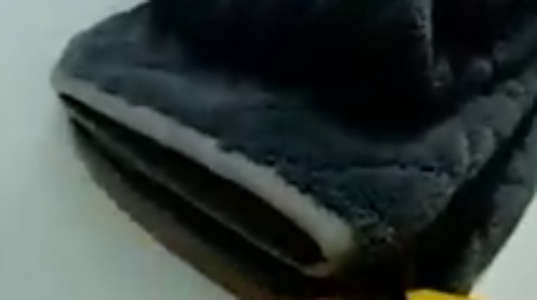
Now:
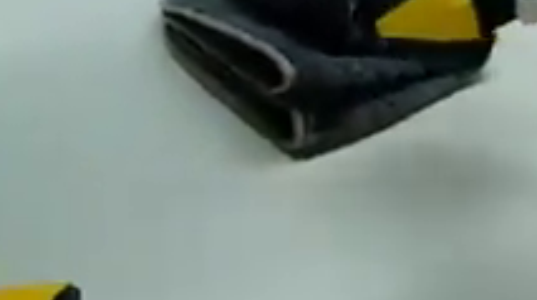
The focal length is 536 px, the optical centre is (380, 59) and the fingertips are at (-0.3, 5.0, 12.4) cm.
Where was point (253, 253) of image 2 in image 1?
out of view
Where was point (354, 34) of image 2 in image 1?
[438, 73]
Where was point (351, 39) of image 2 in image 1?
[436, 85]
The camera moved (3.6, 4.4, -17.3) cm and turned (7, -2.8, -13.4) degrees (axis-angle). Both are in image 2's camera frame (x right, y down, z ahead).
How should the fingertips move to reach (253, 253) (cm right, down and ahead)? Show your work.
In image 1: out of view, so can't triangulate
Depth by eye ≈ 19.9 cm
Right of the camera ≈ -5.1 cm
Down from the camera ≈ 7.7 cm
Offset = (right, down, depth) - fingertips = (-5.1, 7.7, 19.9) - (-0.3, 5.0, 12.4) = (-4.8, 2.7, 7.5) cm
Is that point where the fingertips would close? no
